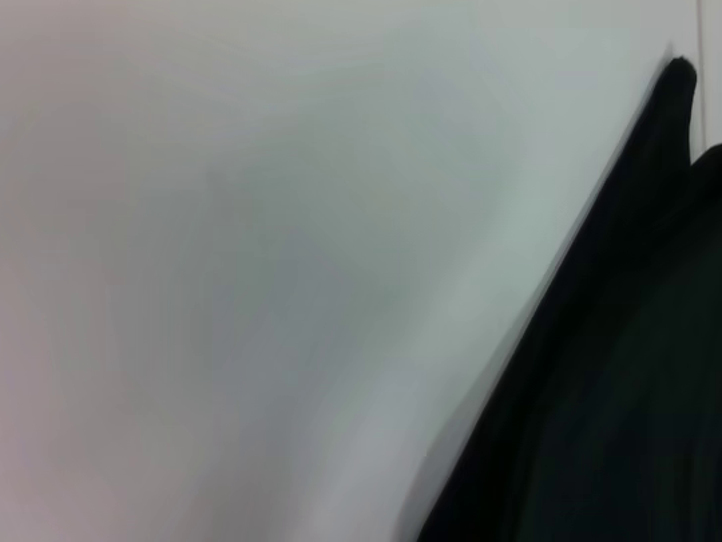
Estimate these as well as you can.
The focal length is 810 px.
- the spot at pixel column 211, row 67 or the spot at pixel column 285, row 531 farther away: the spot at pixel column 285, row 531
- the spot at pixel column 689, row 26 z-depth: 31.3 cm
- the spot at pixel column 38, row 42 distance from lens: 9.4 cm
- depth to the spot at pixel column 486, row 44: 18.5 cm
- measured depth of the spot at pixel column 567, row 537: 23.0 cm
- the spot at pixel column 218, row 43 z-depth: 11.7 cm
